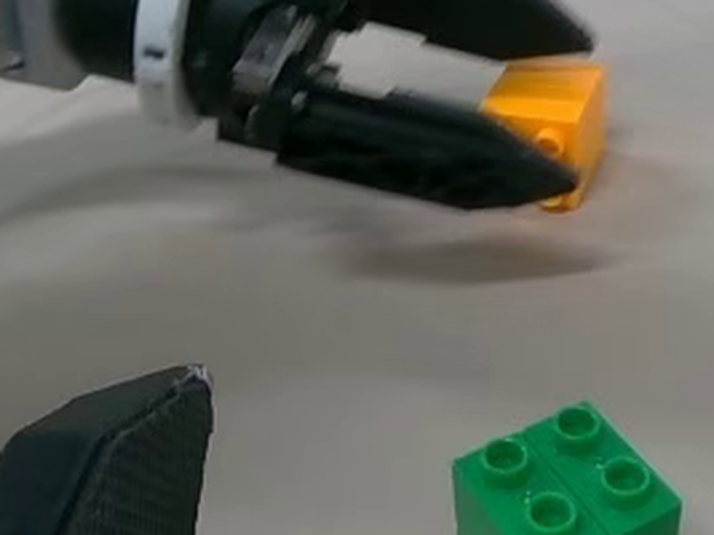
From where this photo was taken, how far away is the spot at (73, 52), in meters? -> ~0.289 m
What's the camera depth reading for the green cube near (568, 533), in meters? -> ~0.175 m
